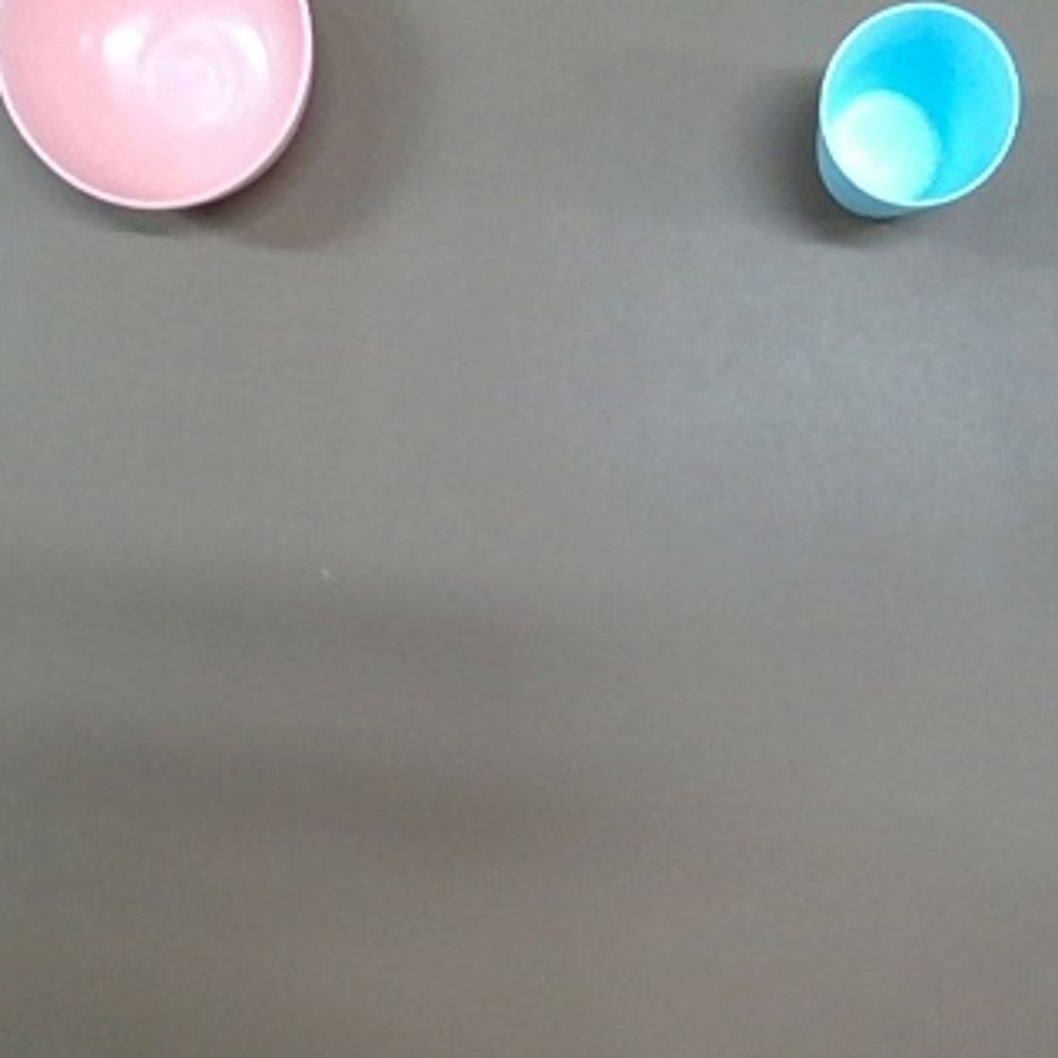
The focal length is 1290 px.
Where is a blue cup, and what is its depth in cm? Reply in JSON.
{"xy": [917, 94], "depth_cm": 55.6}
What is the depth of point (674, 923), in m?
0.623
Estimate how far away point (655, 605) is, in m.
0.603
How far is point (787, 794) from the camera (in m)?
0.613
